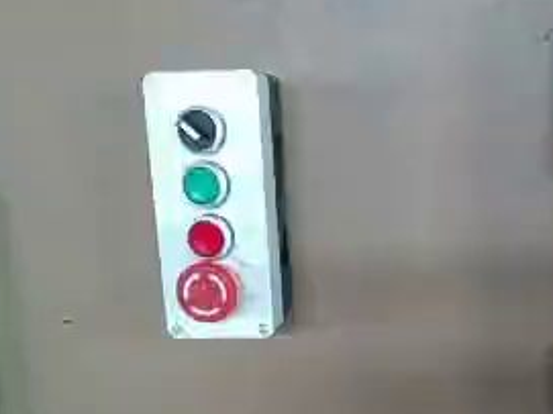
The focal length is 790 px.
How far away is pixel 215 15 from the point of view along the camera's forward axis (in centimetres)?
57.3

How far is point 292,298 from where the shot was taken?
58.5 cm

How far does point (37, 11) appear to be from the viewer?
0.599 metres

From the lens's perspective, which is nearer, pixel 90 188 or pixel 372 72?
pixel 372 72

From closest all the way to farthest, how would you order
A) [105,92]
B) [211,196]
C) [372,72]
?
[211,196] < [372,72] < [105,92]

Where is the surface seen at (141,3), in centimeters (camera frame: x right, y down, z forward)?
(-8.7, -13.6, 58.2)

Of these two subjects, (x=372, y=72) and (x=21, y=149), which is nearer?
(x=372, y=72)

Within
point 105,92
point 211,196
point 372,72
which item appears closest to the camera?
point 211,196

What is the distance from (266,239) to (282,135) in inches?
3.56

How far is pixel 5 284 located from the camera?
24.89 inches

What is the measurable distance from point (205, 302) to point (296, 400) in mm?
133

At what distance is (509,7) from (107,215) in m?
0.319

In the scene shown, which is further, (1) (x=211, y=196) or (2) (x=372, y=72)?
(2) (x=372, y=72)

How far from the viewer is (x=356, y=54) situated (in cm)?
55.4

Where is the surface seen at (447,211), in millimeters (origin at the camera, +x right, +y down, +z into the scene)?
(121, 2, 553)

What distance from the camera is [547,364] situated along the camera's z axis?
0.549 metres

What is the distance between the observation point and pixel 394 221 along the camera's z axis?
0.562 m

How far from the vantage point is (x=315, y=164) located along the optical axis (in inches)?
22.42

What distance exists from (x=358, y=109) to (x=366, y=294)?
132mm

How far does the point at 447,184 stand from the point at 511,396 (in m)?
0.165

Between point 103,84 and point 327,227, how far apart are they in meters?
0.183

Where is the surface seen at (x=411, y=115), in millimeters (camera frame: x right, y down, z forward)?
(93, -63, 551)

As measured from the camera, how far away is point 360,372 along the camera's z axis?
581mm
